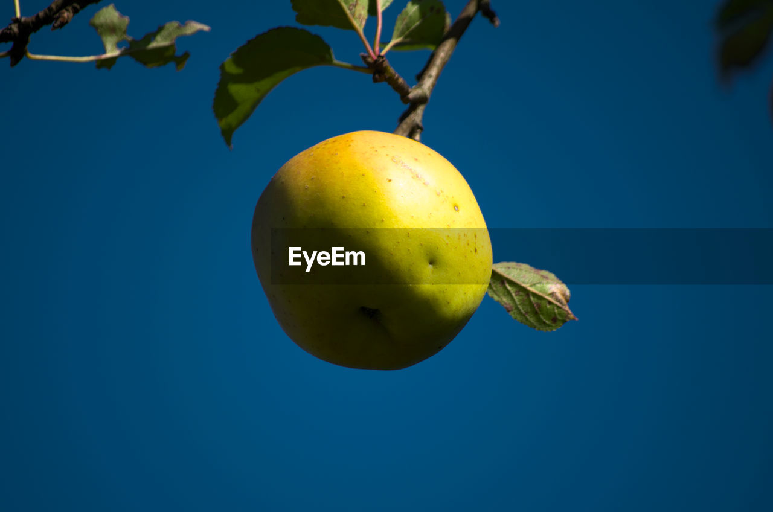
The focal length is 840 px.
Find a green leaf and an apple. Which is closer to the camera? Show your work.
Green leaf: at (263, 72), depth ≈ 28.2 cm
Apple: at (391, 243), depth ≈ 23.5 cm
Depths: 23.5 < 28.2
Answer: apple
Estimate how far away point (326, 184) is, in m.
0.24
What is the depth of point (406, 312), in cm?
24.6
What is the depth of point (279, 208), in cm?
24.6
